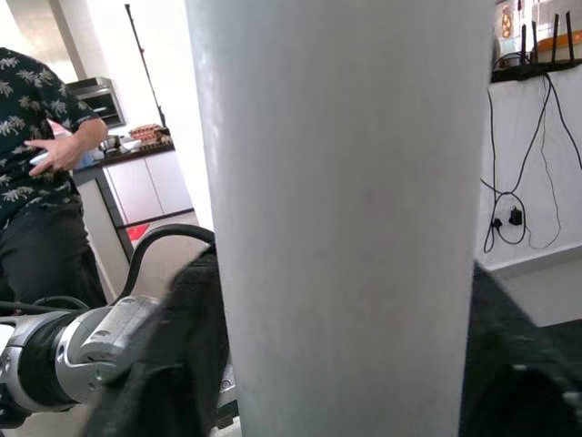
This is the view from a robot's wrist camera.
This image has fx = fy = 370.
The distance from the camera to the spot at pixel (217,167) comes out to 0.057 metres.
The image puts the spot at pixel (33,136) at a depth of 1.042 metres.
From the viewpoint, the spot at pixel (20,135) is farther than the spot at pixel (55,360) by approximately 0.787 metres.
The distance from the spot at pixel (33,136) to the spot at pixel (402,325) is 1.268 metres.
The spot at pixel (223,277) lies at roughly 0.062 metres from the camera.
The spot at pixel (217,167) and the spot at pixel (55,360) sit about 0.243 metres from each other.
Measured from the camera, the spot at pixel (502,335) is 0.061 metres away.
